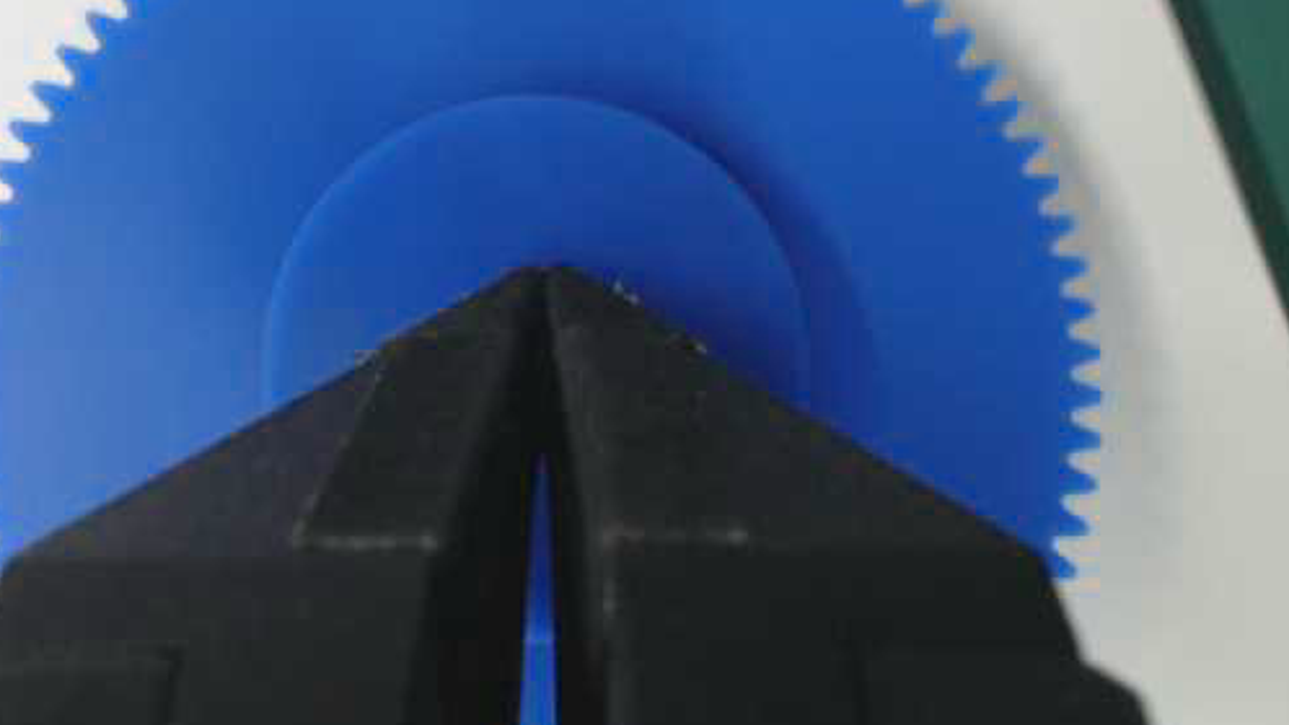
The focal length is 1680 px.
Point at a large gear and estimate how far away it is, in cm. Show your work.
Location: (594, 27)
Edges: (11, 198), (1046, 198)
Apparent size = 1046 − 11 = 1035 px
Physical size ≈ 10.8 cm
Distance = focal length × physical size ÷ apparent size = 1680 × 10.8 ÷ 1035 = 17.5 cm
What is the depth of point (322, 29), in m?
0.17
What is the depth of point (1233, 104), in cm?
19.3
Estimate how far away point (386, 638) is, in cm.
7.5
